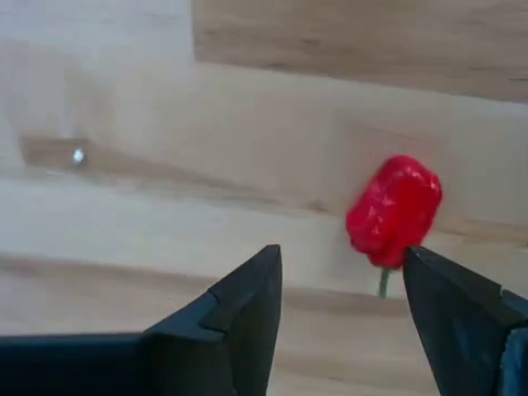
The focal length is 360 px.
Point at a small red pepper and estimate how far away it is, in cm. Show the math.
Position in the image: (392, 212)
Edges: (357, 200), (420, 242)
Size in pixels = sqrt((420 - 357)^2 + (242 - 200)^2) = 76 px
Physical size ≈ 2.7 cm
Depth = focal length * physical size / size in pixels = 360 * 2.7 / 76 = 12.8 cm
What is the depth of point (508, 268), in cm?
14.5
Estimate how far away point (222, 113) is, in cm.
11.5
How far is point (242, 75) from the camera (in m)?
0.108
